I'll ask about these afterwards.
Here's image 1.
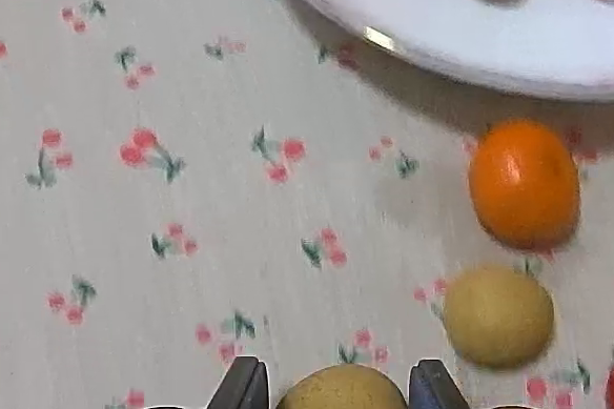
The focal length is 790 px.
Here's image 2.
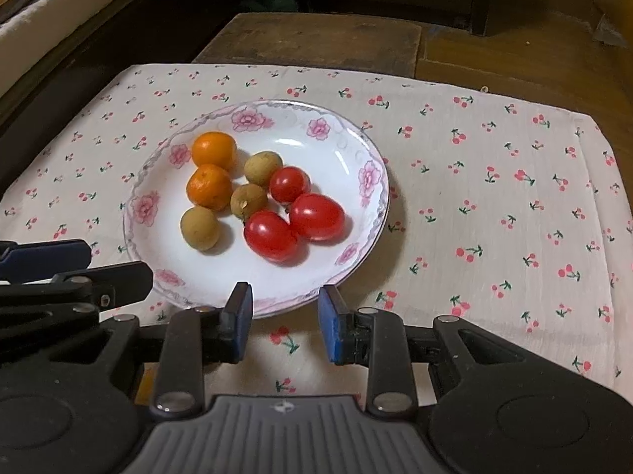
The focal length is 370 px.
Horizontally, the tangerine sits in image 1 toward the right.
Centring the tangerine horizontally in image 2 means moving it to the right.
